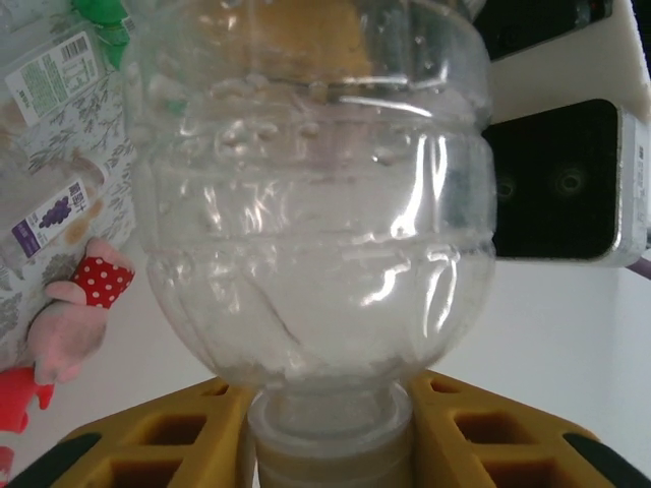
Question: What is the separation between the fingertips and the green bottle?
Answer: About 44.0 cm from the green bottle.

